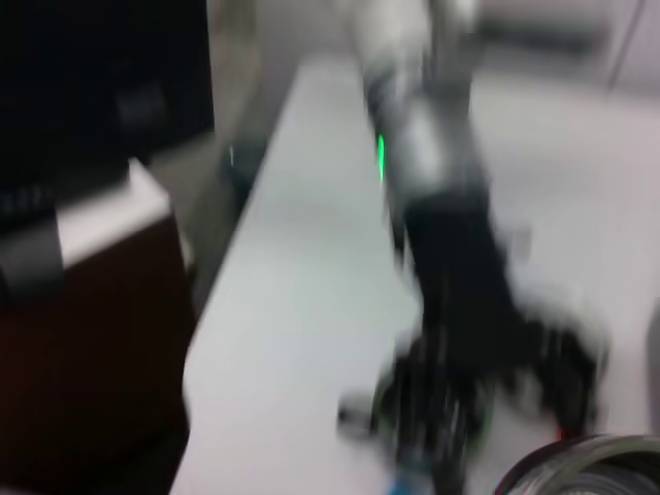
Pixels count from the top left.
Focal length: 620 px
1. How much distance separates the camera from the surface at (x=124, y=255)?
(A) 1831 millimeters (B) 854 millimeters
(B) 854 millimeters
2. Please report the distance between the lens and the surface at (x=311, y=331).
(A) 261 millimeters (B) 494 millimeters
(B) 494 millimeters
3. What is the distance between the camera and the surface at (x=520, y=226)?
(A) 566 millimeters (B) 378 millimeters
(A) 566 millimeters
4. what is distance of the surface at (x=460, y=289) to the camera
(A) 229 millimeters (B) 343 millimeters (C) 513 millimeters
(B) 343 millimeters
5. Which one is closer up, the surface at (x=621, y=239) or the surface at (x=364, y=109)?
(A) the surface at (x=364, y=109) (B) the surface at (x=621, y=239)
(B) the surface at (x=621, y=239)
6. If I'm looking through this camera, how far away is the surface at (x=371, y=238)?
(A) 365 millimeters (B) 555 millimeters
(B) 555 millimeters
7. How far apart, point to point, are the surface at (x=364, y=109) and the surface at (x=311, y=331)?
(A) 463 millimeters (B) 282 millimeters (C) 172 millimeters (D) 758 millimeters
(B) 282 millimeters
